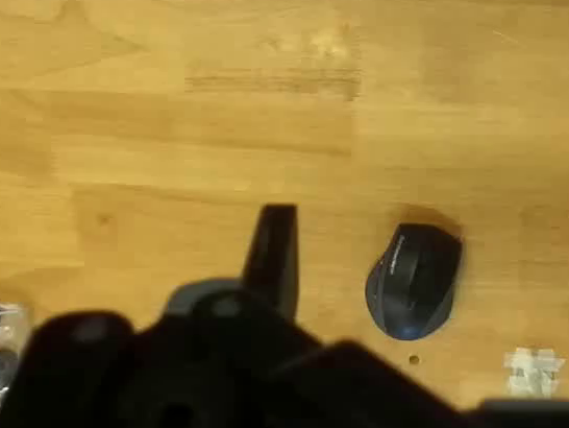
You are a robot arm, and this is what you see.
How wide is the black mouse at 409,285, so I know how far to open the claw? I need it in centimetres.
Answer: 6.7
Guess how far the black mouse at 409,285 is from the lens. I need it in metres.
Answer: 0.589
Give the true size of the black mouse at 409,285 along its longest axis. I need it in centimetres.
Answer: 9.4
